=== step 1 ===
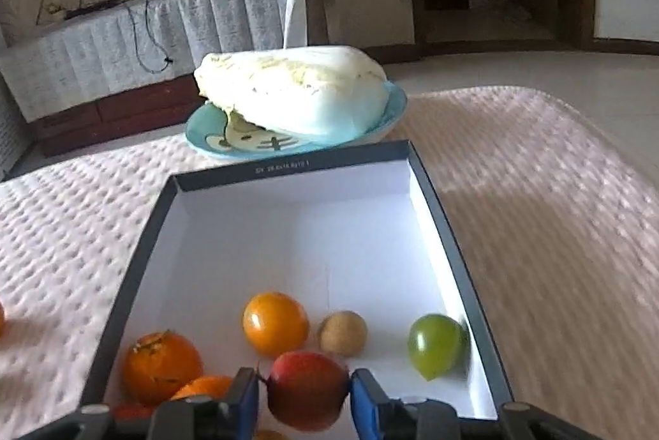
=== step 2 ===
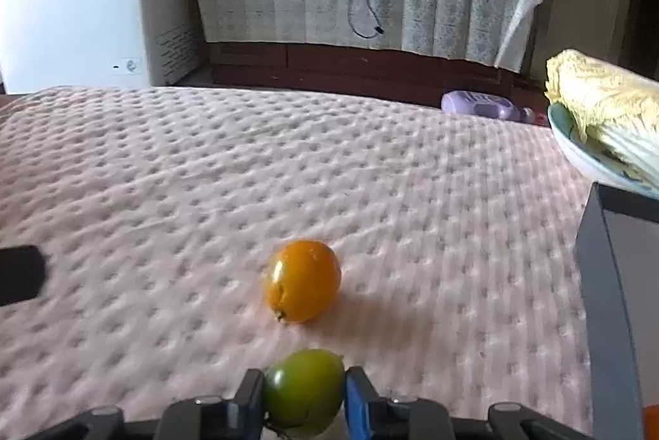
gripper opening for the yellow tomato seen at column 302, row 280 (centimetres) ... 3.2
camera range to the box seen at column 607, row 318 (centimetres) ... 17.2
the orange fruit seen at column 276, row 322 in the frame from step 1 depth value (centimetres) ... 22.2
